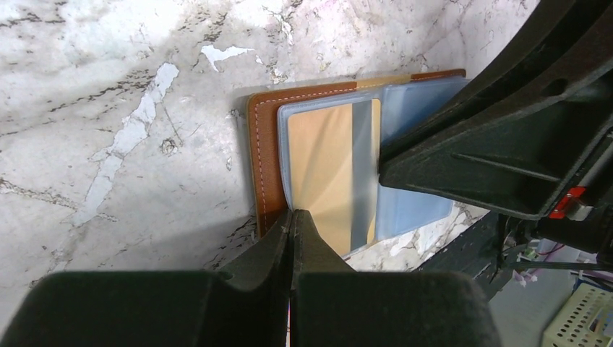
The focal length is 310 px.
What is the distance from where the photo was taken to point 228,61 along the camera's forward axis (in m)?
0.121

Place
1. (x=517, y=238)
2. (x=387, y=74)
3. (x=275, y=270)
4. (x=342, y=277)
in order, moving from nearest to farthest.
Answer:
(x=342, y=277), (x=275, y=270), (x=387, y=74), (x=517, y=238)

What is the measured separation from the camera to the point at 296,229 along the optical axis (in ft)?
0.377

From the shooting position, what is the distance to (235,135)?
130 millimetres

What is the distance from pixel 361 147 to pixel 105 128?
0.362 feet

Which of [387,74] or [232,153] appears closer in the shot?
[232,153]

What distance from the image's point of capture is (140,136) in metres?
0.109

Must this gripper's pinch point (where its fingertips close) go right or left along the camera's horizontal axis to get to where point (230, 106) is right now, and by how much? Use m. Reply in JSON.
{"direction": "left", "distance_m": 0.025}

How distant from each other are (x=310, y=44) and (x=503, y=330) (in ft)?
1.593

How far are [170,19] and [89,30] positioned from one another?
2.4cm

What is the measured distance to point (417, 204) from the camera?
0.651 feet

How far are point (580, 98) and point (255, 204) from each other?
0.468 feet

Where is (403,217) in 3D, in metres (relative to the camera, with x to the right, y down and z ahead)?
(0.059, 0.025, 0.196)

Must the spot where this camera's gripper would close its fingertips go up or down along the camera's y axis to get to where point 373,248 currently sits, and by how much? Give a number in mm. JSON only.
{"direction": "down", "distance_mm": 29}

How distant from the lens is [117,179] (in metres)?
0.108

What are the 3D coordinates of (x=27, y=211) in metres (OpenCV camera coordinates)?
(-0.087, 0.010, 0.096)

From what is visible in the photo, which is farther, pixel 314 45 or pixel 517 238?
pixel 517 238

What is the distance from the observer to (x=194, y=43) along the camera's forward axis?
4.41 inches

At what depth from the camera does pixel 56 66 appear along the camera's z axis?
91 millimetres

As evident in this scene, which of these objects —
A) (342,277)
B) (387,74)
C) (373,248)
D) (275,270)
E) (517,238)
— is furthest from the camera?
(517,238)

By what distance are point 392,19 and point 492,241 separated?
270 millimetres

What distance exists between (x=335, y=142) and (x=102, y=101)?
0.308ft

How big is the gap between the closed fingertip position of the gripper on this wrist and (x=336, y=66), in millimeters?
75

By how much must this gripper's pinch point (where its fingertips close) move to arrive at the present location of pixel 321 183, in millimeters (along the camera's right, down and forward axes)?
(13, -16, 3)

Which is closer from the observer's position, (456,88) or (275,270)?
(275,270)

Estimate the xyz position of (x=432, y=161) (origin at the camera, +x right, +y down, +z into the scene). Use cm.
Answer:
(6.0, -0.8, 15.2)

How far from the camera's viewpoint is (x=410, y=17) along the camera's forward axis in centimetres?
17.4
